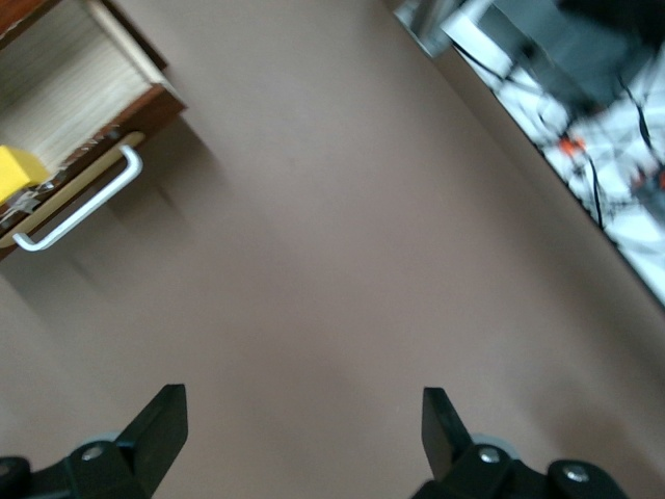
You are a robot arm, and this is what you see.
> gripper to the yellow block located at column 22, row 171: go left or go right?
left
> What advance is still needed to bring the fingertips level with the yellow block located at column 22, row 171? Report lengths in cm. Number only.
27.8
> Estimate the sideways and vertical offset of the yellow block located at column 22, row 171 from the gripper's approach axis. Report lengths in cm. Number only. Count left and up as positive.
32.0, 11.4
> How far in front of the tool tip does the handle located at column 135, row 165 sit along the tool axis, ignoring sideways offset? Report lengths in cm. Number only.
31.3
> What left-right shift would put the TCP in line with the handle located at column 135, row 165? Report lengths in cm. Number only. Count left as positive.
21.5
